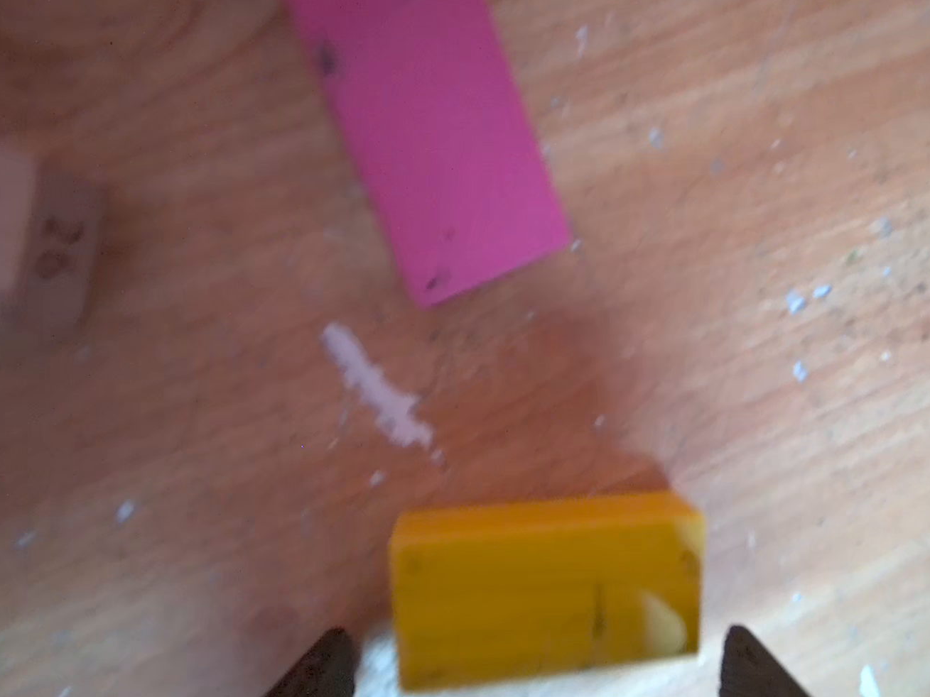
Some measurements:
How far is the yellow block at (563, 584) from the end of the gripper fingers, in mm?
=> 19
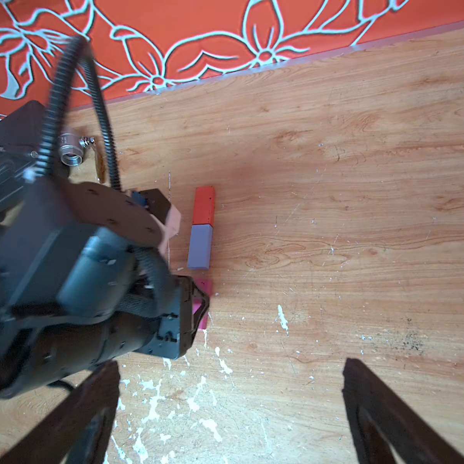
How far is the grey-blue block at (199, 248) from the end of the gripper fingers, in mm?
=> 286
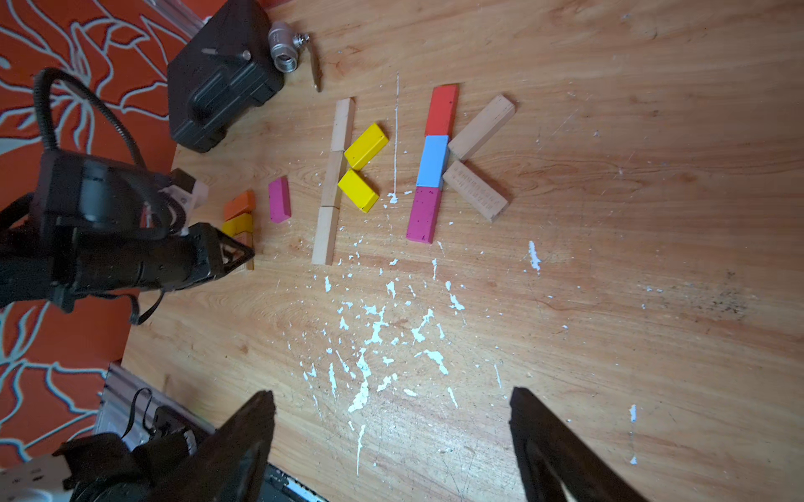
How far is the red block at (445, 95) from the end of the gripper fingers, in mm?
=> 339
